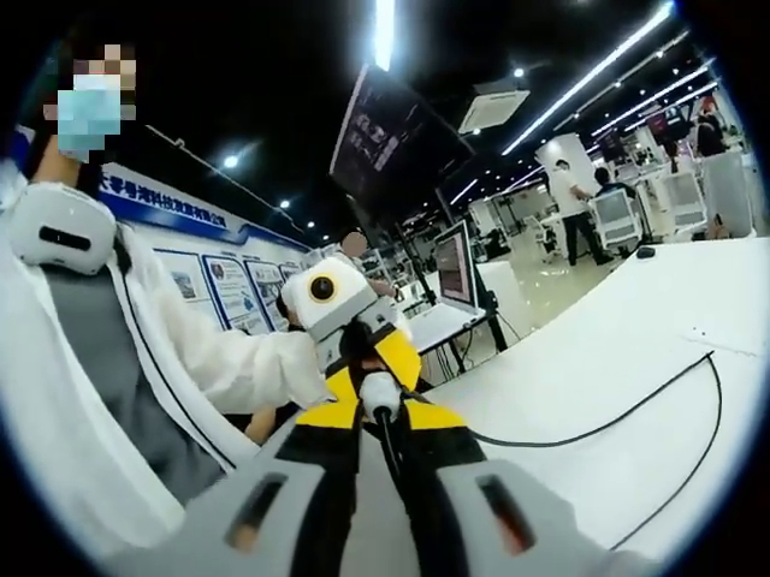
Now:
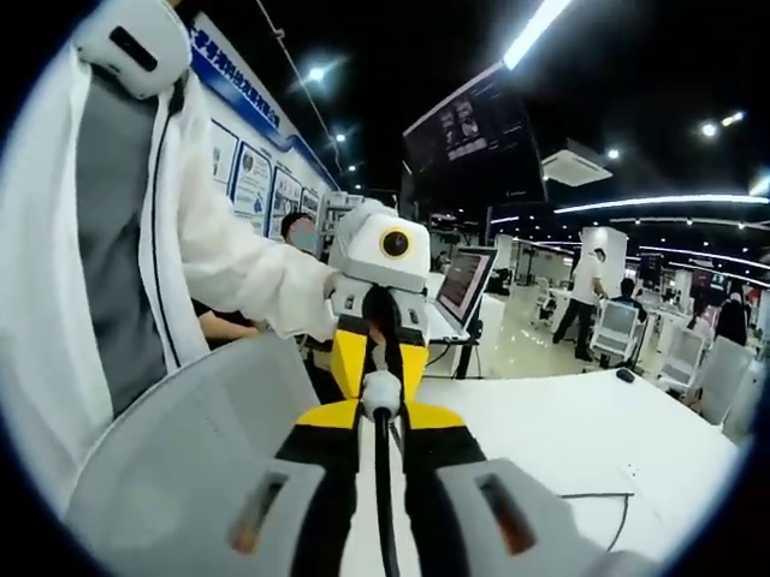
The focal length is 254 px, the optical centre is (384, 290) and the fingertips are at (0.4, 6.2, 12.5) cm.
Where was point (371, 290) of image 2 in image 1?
[343, 333]
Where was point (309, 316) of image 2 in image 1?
[315, 383]
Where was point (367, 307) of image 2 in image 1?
[344, 347]
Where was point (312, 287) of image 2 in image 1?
[305, 359]
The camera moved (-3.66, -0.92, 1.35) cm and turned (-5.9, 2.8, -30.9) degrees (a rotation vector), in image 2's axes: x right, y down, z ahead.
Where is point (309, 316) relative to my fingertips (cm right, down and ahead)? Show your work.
Match in image 1: (315, 383)
Lens distortion: too large to triangulate
Estimated depth: about 32.5 cm
Right of the camera: about -9.8 cm
Down from the camera: about 3.5 cm
From the fingertips = (right, down, depth) - fingertips = (-9.8, 3.5, 32.5) - (0.4, 6.2, 12.5) = (-10.2, -2.7, 20.0) cm
Would the fingertips close on that exact spot? no
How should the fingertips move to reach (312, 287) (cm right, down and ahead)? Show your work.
Match in image 1: (305, 359)
Lens distortion: too large to triangulate
Estimated depth: about 31.8 cm
Right of the camera: about -9.2 cm
Down from the camera: about -0.3 cm
From the fingertips = (right, down, depth) - fingertips = (-9.2, -0.3, 31.8) - (0.4, 6.2, 12.5) = (-9.6, -6.5, 19.3) cm
Would the fingertips close on that exact spot? no
